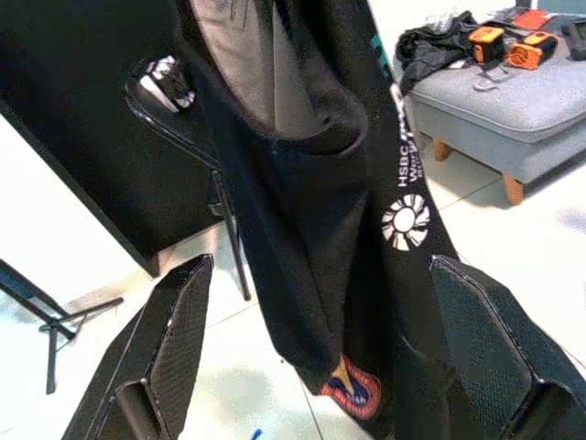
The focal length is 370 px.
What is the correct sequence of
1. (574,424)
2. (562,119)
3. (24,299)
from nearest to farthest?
(574,424)
(562,119)
(24,299)

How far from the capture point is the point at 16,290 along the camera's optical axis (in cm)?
121.2

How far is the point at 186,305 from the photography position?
0.087m

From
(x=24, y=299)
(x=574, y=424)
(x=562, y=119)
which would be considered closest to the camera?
(x=574, y=424)

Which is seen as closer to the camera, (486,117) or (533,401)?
(533,401)

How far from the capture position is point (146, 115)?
2.785 feet

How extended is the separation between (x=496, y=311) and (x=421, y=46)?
1.237m

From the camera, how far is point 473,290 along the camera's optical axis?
3.49 inches

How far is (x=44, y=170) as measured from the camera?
1.074m

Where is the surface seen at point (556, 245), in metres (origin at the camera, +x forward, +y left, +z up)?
(0.957, -0.692, -0.080)

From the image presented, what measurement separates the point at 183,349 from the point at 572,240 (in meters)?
1.148

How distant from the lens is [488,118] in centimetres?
93.4

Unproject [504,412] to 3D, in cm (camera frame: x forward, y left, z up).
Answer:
(7.3, -4.3, -3.9)

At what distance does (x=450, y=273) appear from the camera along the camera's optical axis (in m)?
0.101

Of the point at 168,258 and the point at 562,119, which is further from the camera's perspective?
the point at 168,258

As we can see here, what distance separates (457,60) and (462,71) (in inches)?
2.40

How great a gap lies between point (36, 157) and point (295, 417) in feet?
3.272

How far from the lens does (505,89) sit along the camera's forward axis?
0.938 metres

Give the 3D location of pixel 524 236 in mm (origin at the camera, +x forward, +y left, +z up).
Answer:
(1009, -640, -62)

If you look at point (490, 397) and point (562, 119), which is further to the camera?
point (562, 119)

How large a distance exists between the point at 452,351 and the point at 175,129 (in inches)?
34.80

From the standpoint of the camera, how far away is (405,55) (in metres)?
1.186

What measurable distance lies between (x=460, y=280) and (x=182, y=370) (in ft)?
0.233
